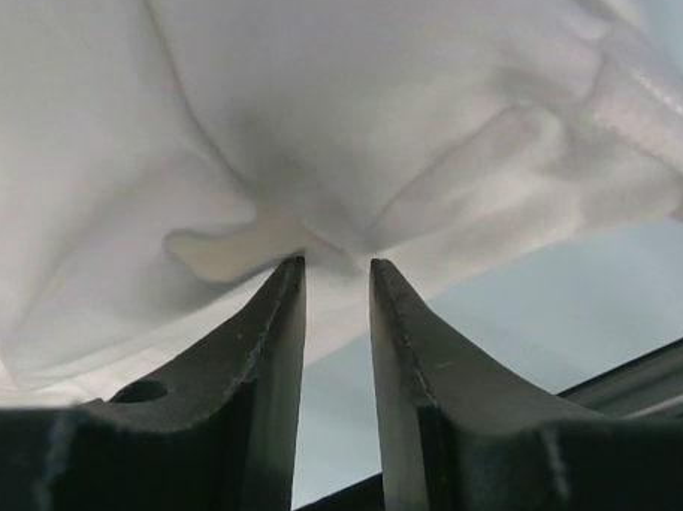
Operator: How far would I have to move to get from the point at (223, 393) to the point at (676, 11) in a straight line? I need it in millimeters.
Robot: ~107mm.
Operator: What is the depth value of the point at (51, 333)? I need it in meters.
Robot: ~0.177m.
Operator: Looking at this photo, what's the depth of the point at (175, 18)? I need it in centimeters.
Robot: ~11.7cm.
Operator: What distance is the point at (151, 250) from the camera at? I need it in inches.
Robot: ~6.0in.
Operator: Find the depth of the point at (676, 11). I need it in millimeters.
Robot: ~111mm.
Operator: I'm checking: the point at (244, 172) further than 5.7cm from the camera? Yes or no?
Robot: Yes.
